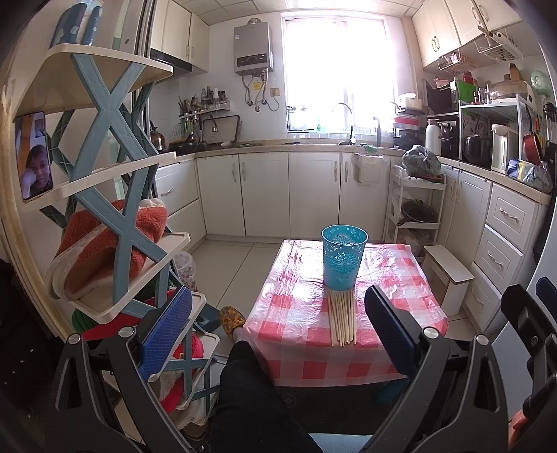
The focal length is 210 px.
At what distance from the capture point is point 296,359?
428 mm

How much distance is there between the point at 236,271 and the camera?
56.88 inches

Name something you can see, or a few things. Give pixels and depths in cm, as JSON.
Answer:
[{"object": "upright blue perforated cup", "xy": [343, 257], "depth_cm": 53.5}, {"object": "blue-and-cream shelf rack", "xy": [115, 174], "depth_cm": 20.5}, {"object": "red-and-white checked cover", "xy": [296, 309], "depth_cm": 52.4}, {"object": "white step stool", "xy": [449, 275], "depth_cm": 80.0}, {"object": "trolley", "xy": [419, 182], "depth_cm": 109.1}]

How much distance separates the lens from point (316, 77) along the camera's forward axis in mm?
1677

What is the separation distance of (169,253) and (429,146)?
5.739 feet

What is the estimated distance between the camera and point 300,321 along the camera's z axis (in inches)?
19.10

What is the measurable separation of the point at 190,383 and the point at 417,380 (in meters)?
0.53

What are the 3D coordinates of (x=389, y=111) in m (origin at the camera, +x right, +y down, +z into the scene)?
(1.078, -1.101, 1.636)

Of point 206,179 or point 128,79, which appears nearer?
point 128,79

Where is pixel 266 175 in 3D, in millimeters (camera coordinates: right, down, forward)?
(-75, -373, 1549)

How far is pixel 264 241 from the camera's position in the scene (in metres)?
1.78

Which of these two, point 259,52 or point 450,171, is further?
point 259,52

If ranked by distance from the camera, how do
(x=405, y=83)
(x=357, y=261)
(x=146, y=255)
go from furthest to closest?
(x=405, y=83) → (x=357, y=261) → (x=146, y=255)

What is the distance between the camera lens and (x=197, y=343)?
482mm

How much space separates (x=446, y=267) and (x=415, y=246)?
35.8 centimetres

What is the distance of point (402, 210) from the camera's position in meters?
1.31

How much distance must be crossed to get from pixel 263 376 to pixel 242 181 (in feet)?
4.56

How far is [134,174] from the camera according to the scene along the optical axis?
24.4cm
